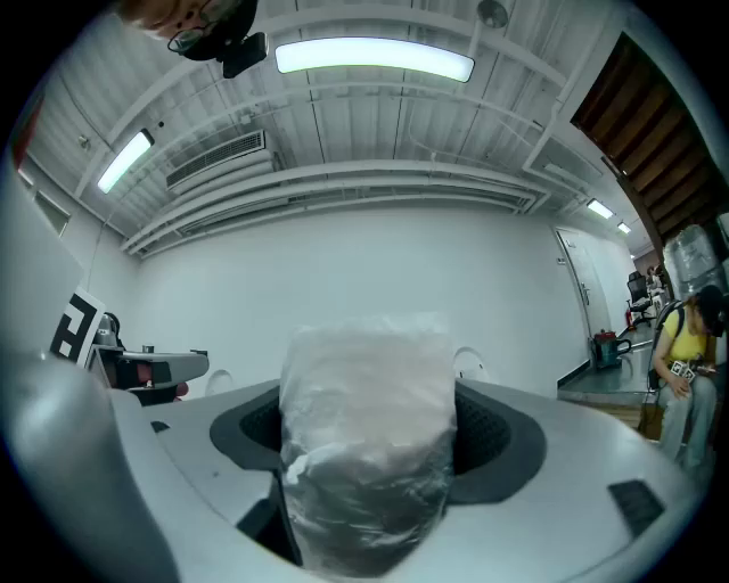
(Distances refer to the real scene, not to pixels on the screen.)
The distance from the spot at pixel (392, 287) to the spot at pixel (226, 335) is 1.71m.
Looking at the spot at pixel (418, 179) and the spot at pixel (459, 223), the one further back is the spot at pixel (459, 223).
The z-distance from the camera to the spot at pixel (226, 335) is 1.40m.
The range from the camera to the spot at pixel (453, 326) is 1.46m.
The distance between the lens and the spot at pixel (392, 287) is 1.57m.
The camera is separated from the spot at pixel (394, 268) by 1.63m.
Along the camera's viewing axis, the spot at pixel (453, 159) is 1.62m out.
